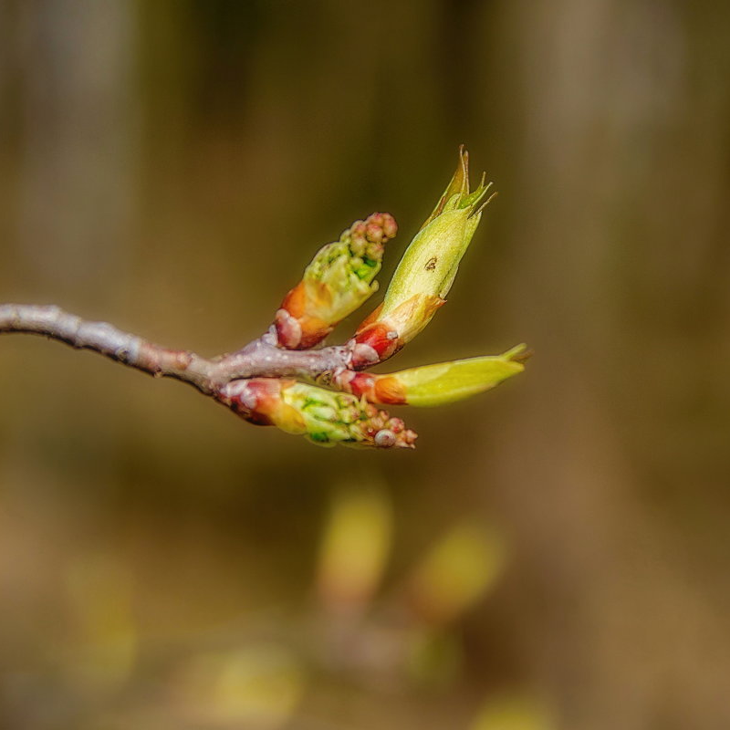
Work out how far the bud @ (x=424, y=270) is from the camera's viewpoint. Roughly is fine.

Approximately 10 cm.

